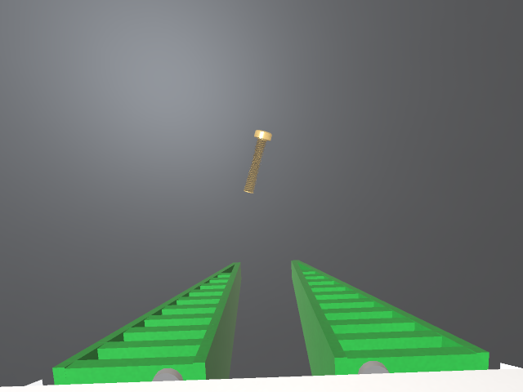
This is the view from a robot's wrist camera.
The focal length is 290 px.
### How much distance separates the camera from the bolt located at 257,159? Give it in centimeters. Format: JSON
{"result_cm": 31.9}

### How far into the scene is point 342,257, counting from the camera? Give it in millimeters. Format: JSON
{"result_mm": 346}

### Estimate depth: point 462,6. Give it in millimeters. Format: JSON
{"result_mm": 314}

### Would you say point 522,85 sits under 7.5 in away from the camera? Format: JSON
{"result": false}

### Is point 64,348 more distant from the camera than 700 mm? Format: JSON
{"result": false}

